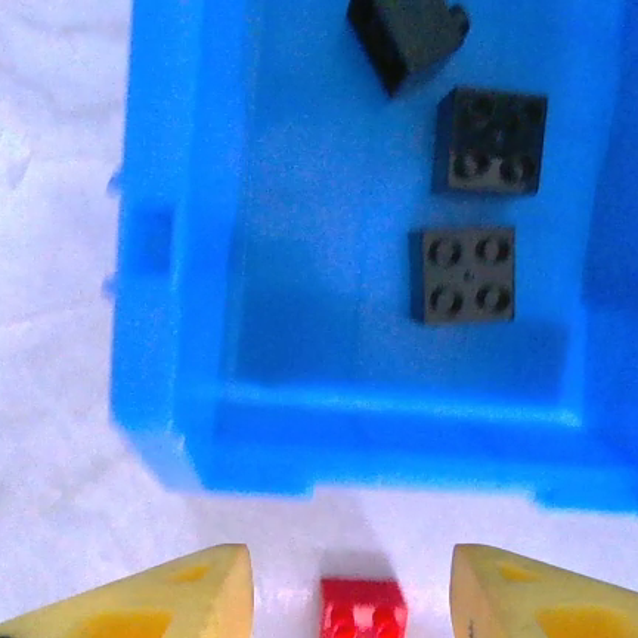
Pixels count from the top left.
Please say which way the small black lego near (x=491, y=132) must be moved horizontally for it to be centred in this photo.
Left.
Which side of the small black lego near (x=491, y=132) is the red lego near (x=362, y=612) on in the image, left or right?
Left.
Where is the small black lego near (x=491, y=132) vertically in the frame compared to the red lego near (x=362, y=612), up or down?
Up.
